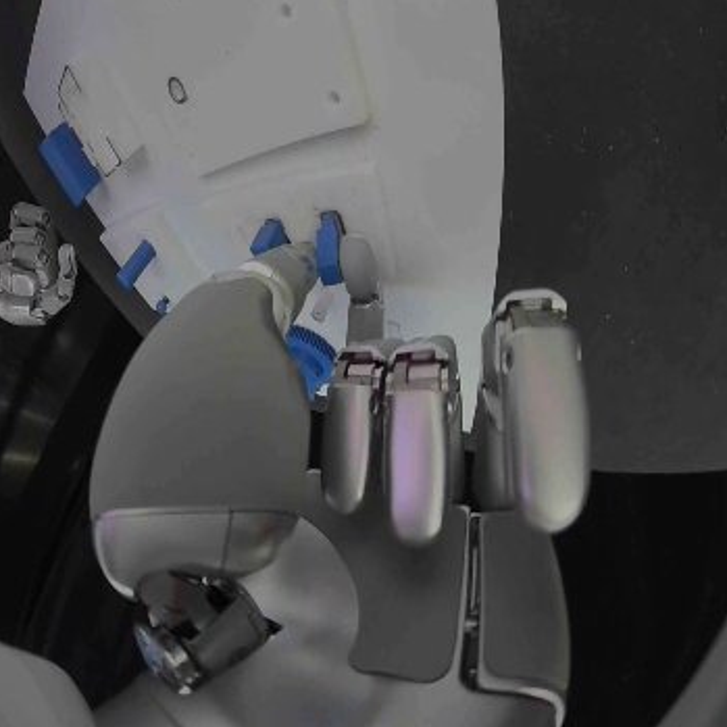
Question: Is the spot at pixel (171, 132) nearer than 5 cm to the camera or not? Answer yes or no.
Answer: no

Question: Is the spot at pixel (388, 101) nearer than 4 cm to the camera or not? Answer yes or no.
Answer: no

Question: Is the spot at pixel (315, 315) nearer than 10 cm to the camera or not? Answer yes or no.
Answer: no

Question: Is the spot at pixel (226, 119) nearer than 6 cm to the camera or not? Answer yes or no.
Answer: no

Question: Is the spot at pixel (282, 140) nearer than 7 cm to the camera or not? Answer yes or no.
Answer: no

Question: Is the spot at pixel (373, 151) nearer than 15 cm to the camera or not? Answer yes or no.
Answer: yes

